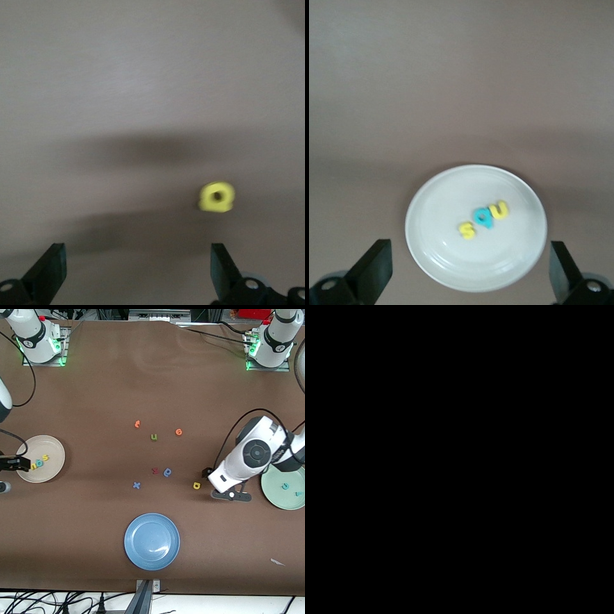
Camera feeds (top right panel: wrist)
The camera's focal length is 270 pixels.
forward reach from the jaw tips to the beige plate at (506, 253) (inches) = 9.2
the beige plate at (506, 253) L-R distance from jaws (inches; count left as positive) = -1.5
